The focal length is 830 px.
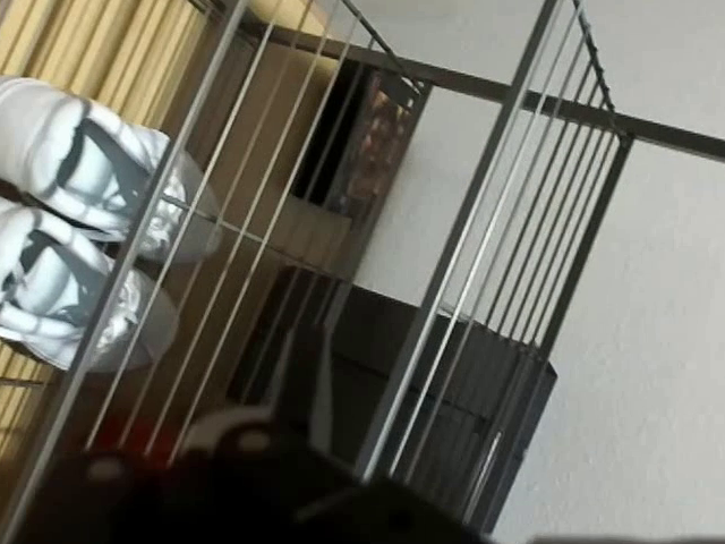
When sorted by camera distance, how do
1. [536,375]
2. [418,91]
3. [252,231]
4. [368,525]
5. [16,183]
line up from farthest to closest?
[418,91] > [252,231] > [536,375] > [16,183] > [368,525]

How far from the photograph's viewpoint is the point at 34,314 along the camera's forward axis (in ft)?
2.136

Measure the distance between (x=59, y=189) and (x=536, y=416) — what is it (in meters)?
0.628

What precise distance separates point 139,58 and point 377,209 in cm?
45.6

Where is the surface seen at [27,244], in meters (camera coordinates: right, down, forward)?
(-0.252, -0.021, 0.638)

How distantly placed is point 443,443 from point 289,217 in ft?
1.159

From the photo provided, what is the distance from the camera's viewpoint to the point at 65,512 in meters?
0.100

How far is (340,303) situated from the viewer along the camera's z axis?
1.055m

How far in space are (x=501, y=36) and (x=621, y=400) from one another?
0.605 m

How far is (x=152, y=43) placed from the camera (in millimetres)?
776

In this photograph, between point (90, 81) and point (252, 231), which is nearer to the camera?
point (90, 81)

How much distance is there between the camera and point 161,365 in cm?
95.0

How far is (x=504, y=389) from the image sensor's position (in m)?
0.918

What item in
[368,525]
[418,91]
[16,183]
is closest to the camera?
[368,525]

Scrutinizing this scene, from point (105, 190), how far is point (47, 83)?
98 mm

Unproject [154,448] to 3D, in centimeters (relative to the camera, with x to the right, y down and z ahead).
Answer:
(-23.4, 19.9, 95.0)

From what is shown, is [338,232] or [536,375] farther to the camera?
[338,232]

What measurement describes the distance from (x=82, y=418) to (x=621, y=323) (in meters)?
0.641

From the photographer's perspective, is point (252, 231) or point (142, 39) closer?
point (142, 39)

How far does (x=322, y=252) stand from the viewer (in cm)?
117.8

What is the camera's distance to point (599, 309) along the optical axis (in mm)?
1051

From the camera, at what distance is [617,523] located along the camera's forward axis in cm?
97.9

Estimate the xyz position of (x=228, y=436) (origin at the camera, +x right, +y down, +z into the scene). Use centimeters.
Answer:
(-1.8, 2.3, 11.6)
